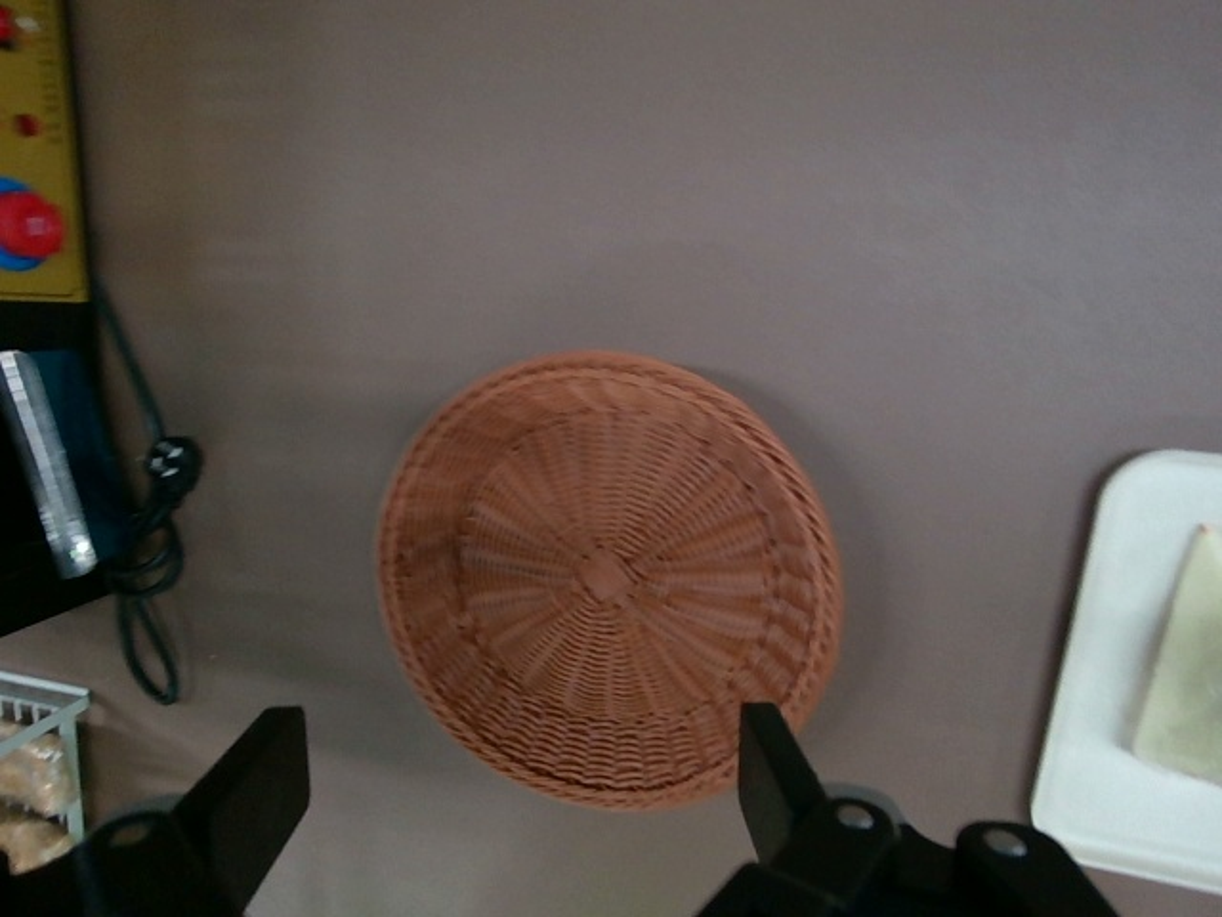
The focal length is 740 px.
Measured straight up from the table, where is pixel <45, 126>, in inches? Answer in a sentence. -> It's 1.1 inches up.
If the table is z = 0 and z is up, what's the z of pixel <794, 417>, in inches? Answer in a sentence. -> It's 0.0 inches up.
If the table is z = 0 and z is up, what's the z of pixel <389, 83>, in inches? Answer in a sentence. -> Its height is 0.0 inches.
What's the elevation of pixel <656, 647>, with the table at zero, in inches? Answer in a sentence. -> Its height is 0.6 inches.
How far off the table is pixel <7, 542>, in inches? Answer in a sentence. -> It's 4.0 inches up.
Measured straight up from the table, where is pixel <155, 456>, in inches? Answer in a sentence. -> Its height is 1.0 inches.
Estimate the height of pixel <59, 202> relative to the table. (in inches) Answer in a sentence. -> It's 1.1 inches up.
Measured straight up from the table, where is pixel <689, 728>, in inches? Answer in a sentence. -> Its height is 1.1 inches.
